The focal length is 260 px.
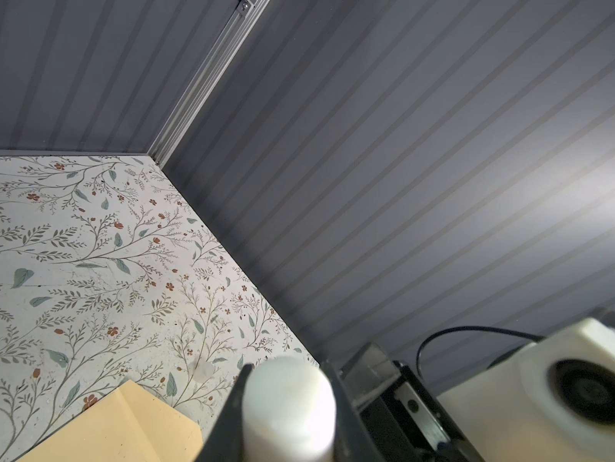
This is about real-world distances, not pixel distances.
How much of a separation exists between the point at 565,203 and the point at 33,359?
857mm

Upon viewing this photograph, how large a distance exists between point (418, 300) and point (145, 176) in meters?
0.714

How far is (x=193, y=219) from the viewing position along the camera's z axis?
65.4 cm

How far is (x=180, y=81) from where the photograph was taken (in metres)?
0.592

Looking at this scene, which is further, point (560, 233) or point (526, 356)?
point (560, 233)

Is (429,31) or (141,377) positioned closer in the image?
(141,377)

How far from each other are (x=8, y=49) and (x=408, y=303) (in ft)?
2.690

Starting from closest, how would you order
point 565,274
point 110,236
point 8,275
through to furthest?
point 8,275 < point 110,236 < point 565,274

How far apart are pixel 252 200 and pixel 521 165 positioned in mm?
568

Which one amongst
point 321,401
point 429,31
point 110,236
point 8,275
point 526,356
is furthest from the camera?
point 429,31

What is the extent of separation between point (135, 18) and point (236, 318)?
1.836 feet

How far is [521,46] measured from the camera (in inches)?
19.02

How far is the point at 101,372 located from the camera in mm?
328

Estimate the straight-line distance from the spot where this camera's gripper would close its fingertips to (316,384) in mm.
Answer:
30

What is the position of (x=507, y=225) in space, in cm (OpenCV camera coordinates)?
(39.2, -1.0, 54.7)

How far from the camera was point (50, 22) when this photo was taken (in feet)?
1.108

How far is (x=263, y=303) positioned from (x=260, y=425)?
630mm

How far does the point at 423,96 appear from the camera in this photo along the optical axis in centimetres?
53.4

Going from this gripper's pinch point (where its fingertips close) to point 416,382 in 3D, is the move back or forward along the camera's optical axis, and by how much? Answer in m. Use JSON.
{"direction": "forward", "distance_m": 0.062}

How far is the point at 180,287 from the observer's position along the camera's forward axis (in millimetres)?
502

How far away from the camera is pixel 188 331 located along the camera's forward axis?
0.461 meters

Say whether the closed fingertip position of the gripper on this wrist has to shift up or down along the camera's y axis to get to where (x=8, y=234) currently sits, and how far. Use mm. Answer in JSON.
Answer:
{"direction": "up", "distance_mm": 47}

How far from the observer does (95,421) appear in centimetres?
29.5

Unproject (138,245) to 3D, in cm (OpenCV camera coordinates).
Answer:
(-33.5, 2.7, 48.3)

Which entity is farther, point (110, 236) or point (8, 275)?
point (110, 236)

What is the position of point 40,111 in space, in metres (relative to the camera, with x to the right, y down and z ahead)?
(-0.464, -0.195, 0.411)

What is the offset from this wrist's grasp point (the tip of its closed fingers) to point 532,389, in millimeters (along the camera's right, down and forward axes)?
(101, 10, 22)
